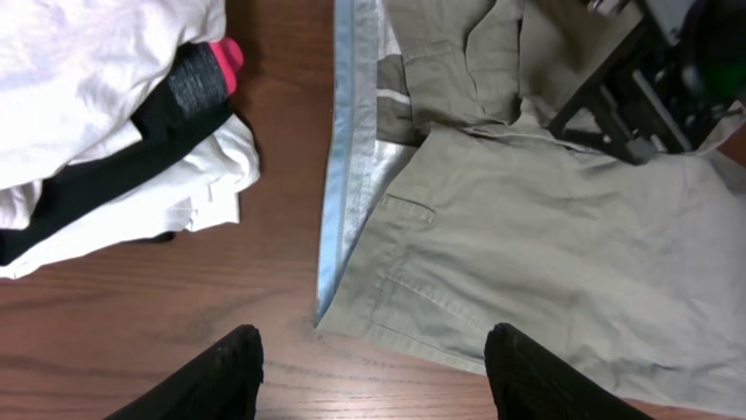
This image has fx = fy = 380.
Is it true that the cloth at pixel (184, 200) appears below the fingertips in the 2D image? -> no
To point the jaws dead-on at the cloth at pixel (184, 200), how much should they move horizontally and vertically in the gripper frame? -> 150mm left, then 51mm down
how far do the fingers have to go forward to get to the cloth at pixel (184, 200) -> approx. 197mm
